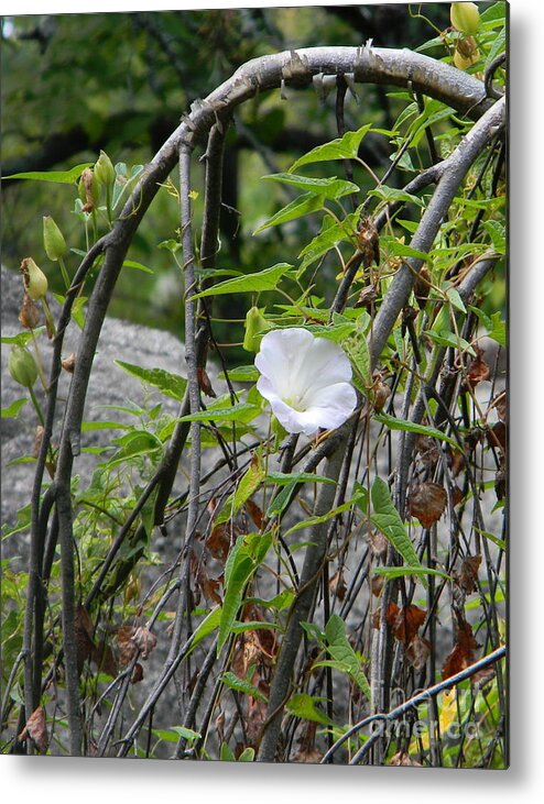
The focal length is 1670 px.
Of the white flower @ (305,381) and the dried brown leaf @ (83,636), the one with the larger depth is the dried brown leaf.
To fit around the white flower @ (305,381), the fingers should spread 54 millimetres.
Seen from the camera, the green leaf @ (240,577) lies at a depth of 776 millimetres.
